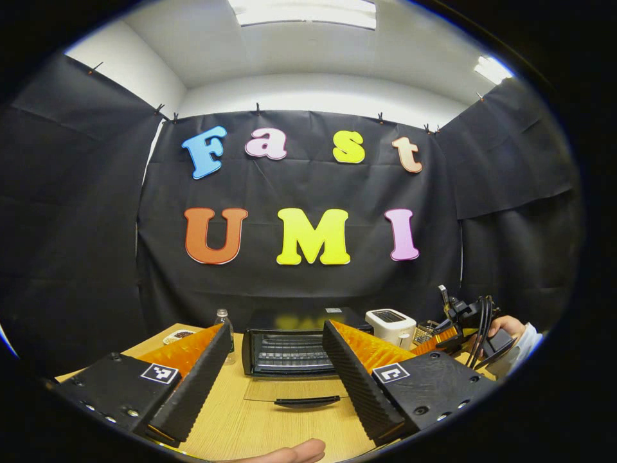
Input: If you measured straight from the black electric oven @ (291, 350) to pixel (273, 155) with a ruler, what would you get (centimetres)? Answer in JSON.
Output: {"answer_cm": 99.7}
Input: Is pixel (409, 203) farther from the camera than the black electric oven @ (291, 350), or is it the other way around? Answer in JSON.
Output: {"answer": "pixel (409, 203)"}
Input: I'm trying to tell which is farther from the camera, pixel (281, 374) or pixel (269, 92). Answer in JSON.
Output: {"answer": "pixel (269, 92)"}
Input: Let me check the distance from pixel (269, 92) to pixel (409, 308). Answer in centimetres. Answer in JSON.
Output: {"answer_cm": 194.9}
Input: Need depth of pixel (273, 155) from the camera. Answer in centimetres. Answer in JSON.
Output: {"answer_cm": 99.9}
Input: Please determine how far apart pixel (409, 203) and pixel (281, 374) are. Answer in centimetres. Answer in JSON.
Output: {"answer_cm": 104.6}
Input: What's the distance from my viewpoint to pixel (409, 308) (centimetres)? Answer in JSON.
Output: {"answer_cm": 91.8}
Input: How far apart are pixel (320, 162) and pixel (152, 162) in real space, point to point (centimetres)? Answer in JSON.
Output: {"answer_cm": 93.1}
